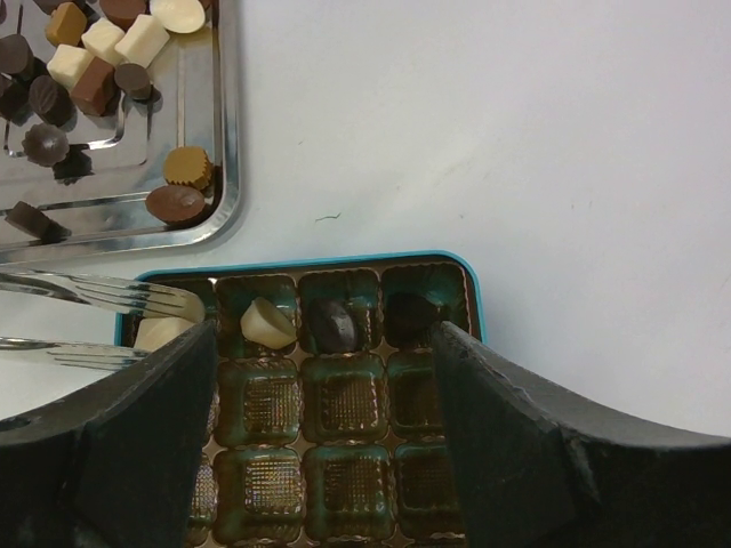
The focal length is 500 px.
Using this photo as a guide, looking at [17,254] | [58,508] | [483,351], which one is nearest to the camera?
[58,508]

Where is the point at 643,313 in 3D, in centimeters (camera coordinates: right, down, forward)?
(16.1, 2.3, 30.0)

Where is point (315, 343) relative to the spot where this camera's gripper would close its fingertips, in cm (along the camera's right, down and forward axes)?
(-1.4, 2.0, 12.0)

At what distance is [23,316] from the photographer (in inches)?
11.75

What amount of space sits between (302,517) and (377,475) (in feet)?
0.15

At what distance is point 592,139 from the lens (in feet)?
1.09

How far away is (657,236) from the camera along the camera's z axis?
0.31 m

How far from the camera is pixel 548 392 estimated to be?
0.09 meters

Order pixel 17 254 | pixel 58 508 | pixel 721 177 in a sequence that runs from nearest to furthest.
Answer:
pixel 58 508
pixel 17 254
pixel 721 177

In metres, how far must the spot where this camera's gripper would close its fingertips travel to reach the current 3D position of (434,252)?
0.12

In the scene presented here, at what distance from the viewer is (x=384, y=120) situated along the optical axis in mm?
336

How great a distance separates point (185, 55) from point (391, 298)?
242 mm

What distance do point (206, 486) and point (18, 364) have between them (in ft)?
0.48

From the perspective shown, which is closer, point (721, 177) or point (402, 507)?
point (402, 507)

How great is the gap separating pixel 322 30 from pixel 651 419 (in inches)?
12.93

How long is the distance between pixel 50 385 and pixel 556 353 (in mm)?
303

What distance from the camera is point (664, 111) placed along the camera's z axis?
33.7 cm

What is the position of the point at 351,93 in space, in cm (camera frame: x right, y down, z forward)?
(-1.1, -12.5, 34.2)

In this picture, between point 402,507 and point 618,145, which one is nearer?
point 402,507

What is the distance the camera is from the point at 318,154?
12.97 inches

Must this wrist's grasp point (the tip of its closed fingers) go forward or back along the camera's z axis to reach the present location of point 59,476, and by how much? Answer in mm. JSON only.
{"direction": "back", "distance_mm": 90}

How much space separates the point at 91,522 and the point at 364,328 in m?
0.20

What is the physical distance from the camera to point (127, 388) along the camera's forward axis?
0.09 meters

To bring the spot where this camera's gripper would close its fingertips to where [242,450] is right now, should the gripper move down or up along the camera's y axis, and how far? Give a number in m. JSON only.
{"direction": "down", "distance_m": 0.079}

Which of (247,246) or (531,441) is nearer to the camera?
(531,441)

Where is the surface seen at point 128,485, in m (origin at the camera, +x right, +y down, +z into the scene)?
(-0.040, 0.036, 0.080)

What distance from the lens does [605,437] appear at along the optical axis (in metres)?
0.07
